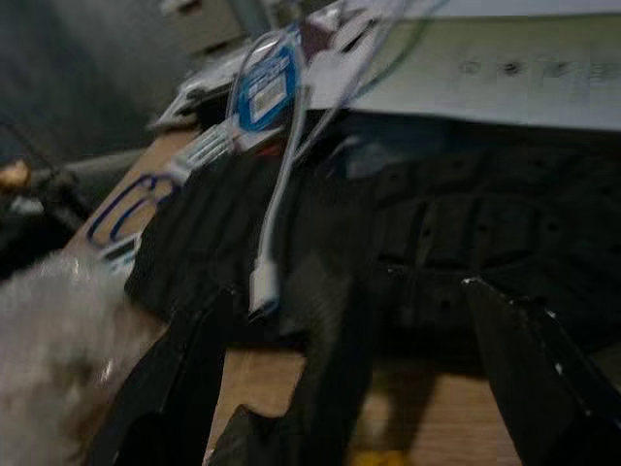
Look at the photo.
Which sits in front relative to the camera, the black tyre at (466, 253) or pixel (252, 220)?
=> The black tyre at (466, 253).
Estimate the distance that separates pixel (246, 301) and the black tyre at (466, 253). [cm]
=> 9.8 centimetres.
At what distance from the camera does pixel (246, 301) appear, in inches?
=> 7.2 inches.
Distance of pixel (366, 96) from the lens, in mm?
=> 202 millimetres.
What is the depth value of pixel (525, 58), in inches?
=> 6.4 inches.
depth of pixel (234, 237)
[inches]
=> 8.7 inches.
